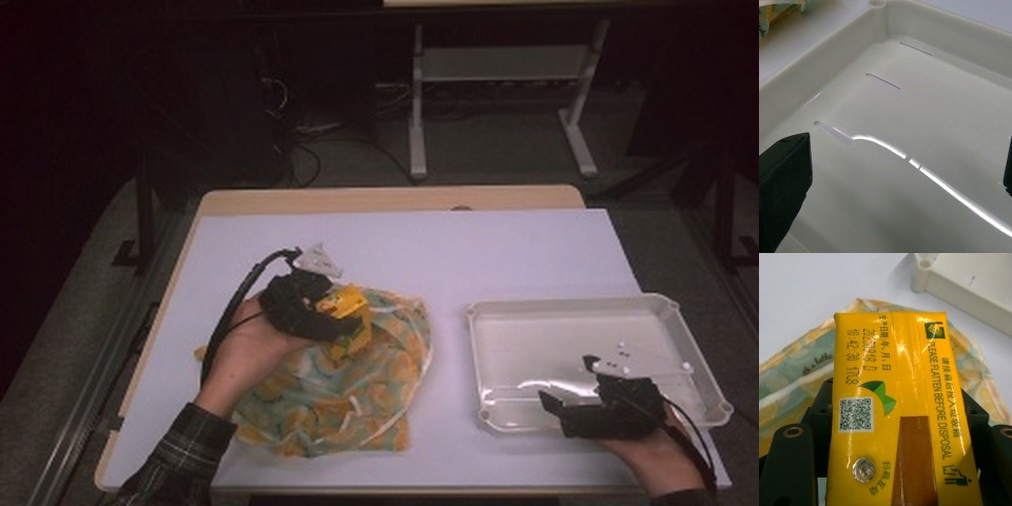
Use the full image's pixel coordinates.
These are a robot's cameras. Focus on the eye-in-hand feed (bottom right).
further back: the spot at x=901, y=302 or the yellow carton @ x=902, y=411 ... The spot at x=901, y=302
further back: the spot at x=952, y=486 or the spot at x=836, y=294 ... The spot at x=836, y=294
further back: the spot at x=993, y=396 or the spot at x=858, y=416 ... The spot at x=993, y=396
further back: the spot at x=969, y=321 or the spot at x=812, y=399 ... The spot at x=969, y=321
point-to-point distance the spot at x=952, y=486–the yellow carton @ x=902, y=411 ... 25 millimetres
